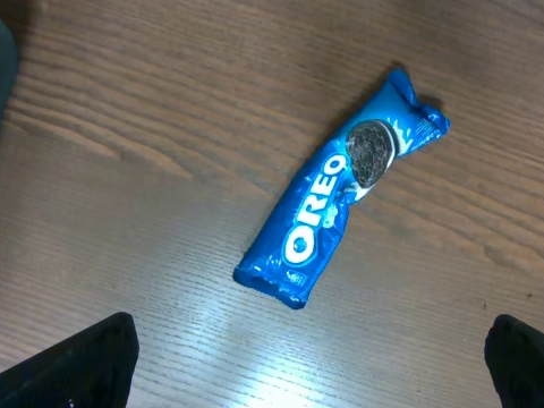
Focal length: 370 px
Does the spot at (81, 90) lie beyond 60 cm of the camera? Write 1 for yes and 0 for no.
0

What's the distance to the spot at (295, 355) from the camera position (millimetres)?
302 mm, roughly.

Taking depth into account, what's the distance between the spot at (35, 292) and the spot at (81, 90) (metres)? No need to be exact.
0.17 m or so.

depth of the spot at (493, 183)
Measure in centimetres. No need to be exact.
28 cm or so.

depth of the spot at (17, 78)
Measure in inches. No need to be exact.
Roughly 12 in.

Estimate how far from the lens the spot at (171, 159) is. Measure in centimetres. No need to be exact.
Maybe 30 cm.

